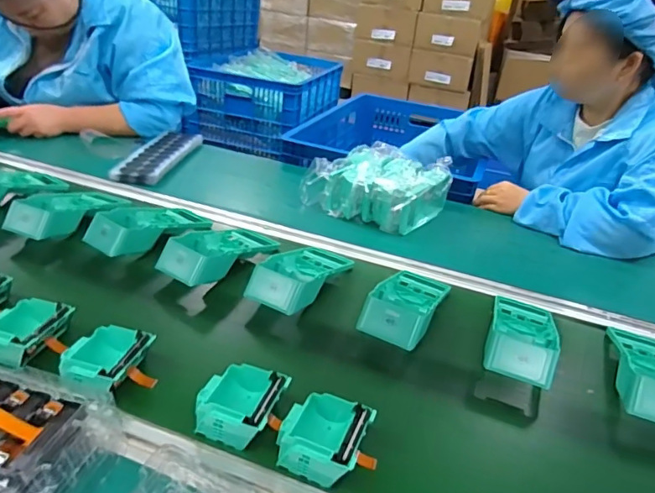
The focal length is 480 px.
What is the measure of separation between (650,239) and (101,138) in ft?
3.709

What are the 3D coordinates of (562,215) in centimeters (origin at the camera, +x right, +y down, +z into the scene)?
(47.2, -6.2, 95.1)

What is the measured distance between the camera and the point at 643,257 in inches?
34.50

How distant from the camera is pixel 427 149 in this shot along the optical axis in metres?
1.236

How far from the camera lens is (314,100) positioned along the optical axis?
2101mm

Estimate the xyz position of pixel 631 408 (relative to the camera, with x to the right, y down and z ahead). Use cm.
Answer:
(35.2, 18.7, 54.1)

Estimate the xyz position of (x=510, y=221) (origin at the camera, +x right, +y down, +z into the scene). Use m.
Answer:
(0.390, -0.053, 1.011)

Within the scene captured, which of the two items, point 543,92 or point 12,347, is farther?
point 543,92

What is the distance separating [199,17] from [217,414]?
2.003m

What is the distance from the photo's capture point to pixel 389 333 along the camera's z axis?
597 mm

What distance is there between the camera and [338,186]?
919 millimetres

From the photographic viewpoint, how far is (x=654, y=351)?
2.136 ft

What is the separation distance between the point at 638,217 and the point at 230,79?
1.548 metres

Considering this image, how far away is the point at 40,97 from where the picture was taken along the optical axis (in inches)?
46.42

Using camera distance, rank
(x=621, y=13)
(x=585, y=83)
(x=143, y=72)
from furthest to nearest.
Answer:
(x=143, y=72) → (x=585, y=83) → (x=621, y=13)

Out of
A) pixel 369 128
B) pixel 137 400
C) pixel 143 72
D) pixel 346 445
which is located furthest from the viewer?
pixel 369 128

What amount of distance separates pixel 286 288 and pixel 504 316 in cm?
31.1

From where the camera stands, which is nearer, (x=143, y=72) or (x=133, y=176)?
(x=133, y=176)

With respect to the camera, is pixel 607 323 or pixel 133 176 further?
pixel 133 176

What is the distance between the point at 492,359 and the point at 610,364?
0.651 ft

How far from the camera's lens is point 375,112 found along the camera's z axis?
1770mm

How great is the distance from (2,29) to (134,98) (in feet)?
1.258

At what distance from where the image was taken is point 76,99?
3.898 ft
